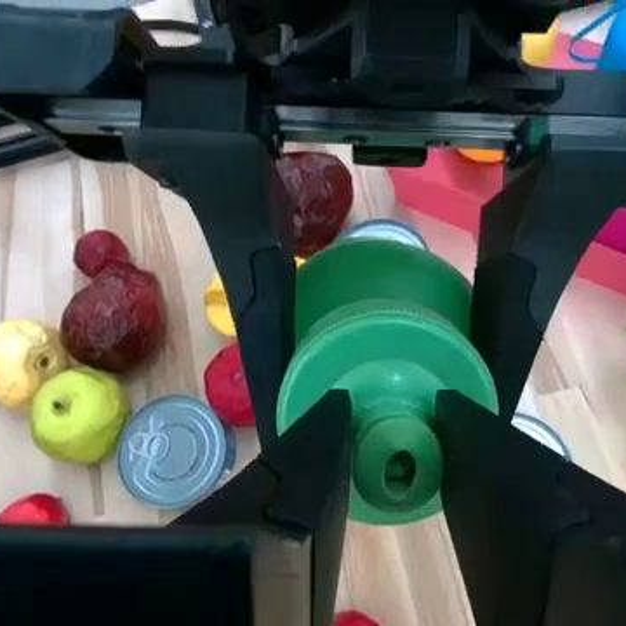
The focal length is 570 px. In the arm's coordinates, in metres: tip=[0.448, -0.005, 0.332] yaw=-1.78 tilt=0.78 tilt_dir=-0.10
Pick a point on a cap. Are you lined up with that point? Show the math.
Cap: pixel (395, 418)
Spot straight below the gripper: (394, 411)
Error right in the image ≈ 0.001 m
Error up in the image ≈ -0.004 m
Image right, in the arm's axes = (cos(yaw), sin(yaw)) = (cos(-1.78), sin(-1.78)) = (-0.208, -0.978)
Image up, in the arm's axes = (-sin(yaw), cos(yaw)) = (0.978, -0.208)
Move = error right * image right + error up * image up = 0.001 * (-0.208, -0.978) + (-0.004) * (0.978, -0.208) = (-0.004, 0.000) m
New position = tip + move = (0.448, -0.005) + (-0.004, 0.000) = (0.444, -0.005) m
Distance to move = sqrt((-0.004)^2 + 0.000^2) = 0.004 m
Lined up (within 0.02 m)? 0.004 < 0.02, so yes
